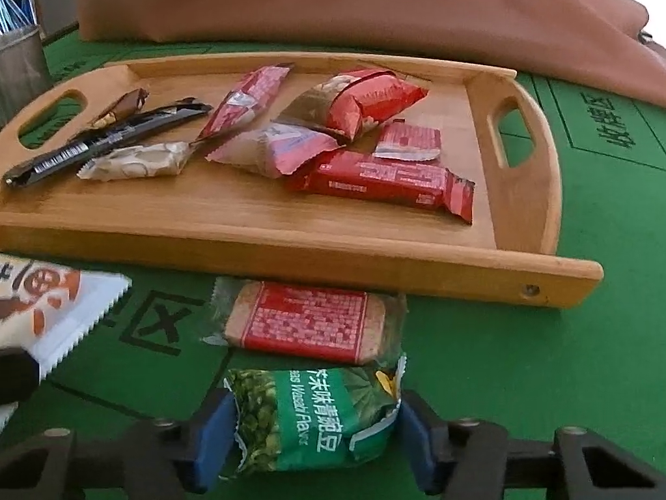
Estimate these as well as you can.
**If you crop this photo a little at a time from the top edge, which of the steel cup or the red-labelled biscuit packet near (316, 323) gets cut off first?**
the steel cup

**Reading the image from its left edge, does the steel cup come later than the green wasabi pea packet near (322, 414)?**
no

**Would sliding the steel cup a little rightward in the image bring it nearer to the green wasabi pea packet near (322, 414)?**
yes

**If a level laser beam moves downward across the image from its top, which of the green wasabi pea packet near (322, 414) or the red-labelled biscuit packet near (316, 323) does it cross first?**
the red-labelled biscuit packet

